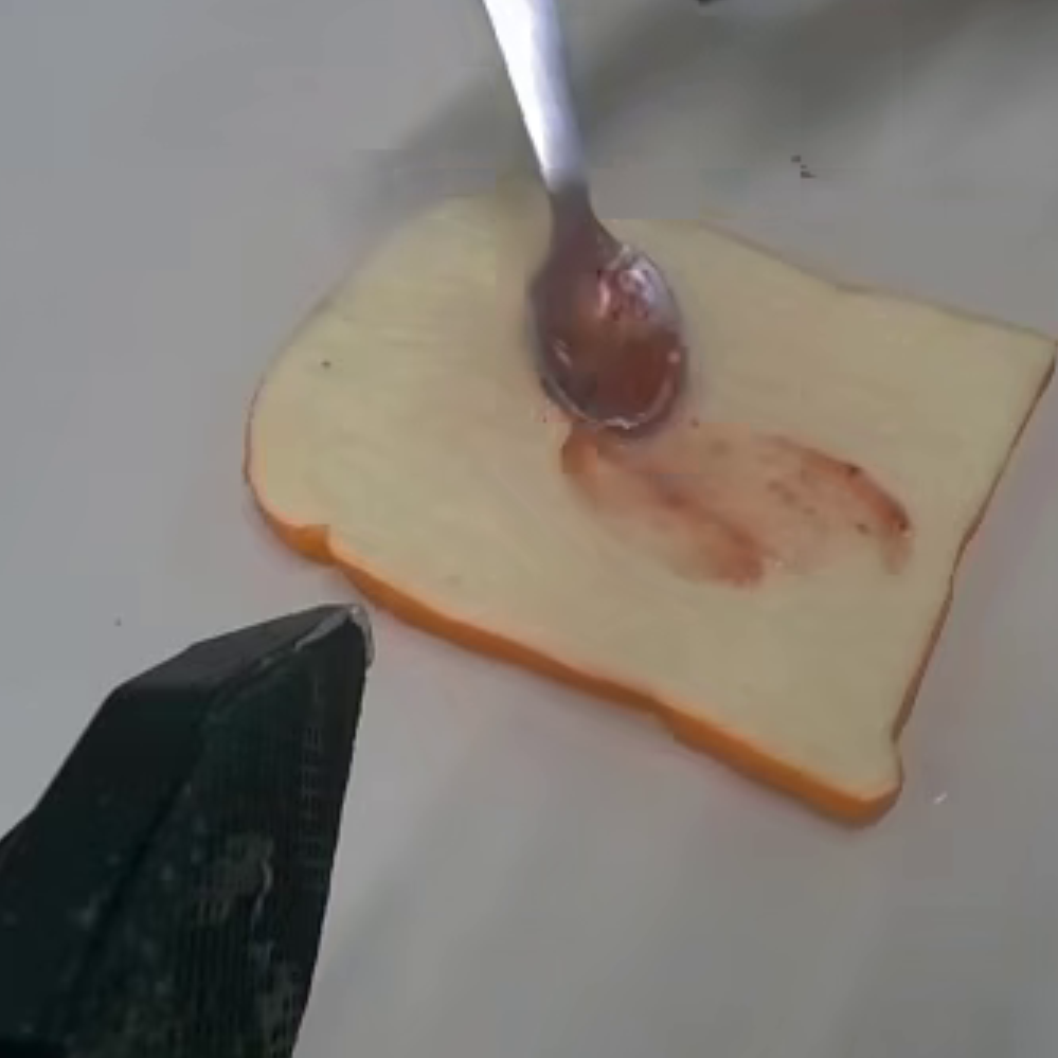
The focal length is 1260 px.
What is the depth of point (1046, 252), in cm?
28.0
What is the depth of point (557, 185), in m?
0.240
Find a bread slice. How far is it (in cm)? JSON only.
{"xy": [738, 573], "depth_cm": 21.3}
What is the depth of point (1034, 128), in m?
0.309
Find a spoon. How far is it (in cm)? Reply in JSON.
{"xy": [605, 309], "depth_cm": 23.2}
